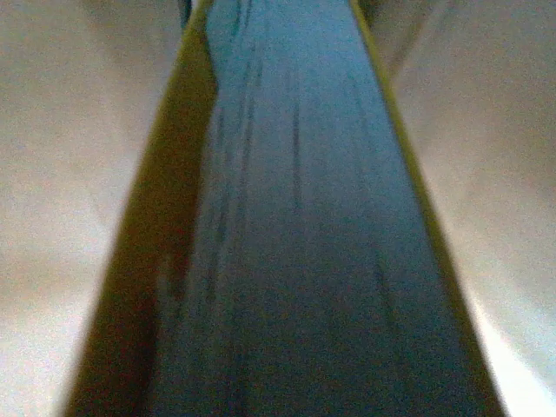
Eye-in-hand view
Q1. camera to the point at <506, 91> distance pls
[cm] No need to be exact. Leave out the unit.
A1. 14

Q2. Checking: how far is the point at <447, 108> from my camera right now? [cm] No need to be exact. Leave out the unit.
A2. 16

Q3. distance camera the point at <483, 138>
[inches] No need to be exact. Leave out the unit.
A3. 6

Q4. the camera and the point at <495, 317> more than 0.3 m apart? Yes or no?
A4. No.

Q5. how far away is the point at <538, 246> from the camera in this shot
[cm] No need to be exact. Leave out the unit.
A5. 14

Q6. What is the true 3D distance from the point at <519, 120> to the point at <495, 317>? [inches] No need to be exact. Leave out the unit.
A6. 3

